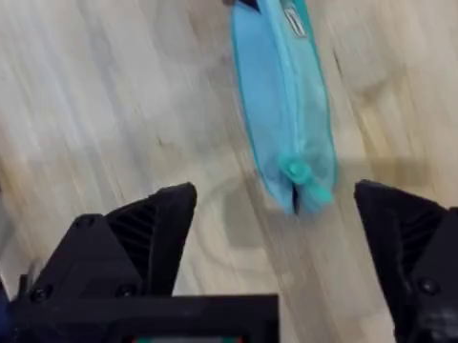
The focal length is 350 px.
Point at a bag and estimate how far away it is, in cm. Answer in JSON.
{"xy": [282, 90], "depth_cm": 28.3}
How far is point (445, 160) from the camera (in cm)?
37.2
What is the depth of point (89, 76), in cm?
38.6
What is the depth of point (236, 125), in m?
0.381
